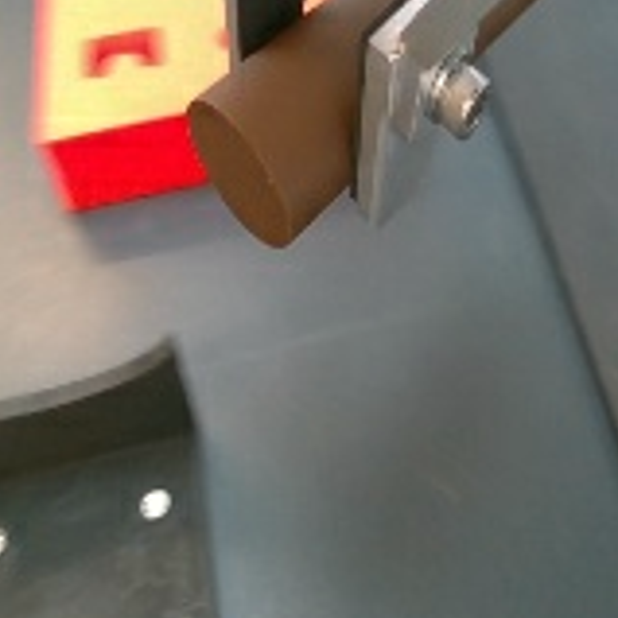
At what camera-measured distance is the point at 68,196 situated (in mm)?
351

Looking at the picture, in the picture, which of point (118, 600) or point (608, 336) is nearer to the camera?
point (118, 600)

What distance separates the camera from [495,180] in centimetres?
37.5

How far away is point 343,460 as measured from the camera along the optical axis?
309 mm

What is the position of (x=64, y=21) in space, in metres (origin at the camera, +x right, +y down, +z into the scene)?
(-0.149, -0.131, 0.354)

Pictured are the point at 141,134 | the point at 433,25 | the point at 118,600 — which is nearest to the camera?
the point at 433,25

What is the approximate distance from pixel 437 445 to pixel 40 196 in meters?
0.258

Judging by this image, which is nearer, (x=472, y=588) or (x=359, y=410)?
(x=472, y=588)

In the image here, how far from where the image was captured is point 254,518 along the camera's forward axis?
11.72 inches

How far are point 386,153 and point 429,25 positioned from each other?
0.022 meters

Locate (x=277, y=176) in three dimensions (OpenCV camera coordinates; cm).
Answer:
(-0.6, -2.1, 12.5)

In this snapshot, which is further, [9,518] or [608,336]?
[608,336]

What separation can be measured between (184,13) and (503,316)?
23.0cm

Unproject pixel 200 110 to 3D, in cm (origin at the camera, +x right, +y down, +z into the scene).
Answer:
(-2.5, -3.4, 13.4)

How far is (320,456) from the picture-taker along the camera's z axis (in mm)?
310

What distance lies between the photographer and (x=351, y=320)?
1.110 ft

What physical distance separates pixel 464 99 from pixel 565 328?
0.258m

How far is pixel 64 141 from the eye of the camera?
0.323 m

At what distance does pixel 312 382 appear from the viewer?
0.324 m

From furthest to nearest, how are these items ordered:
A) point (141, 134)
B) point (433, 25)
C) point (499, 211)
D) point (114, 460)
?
point (499, 211) → point (141, 134) → point (114, 460) → point (433, 25)

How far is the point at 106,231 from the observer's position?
35.8 centimetres

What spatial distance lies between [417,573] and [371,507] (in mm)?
31

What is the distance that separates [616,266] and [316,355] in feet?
0.530
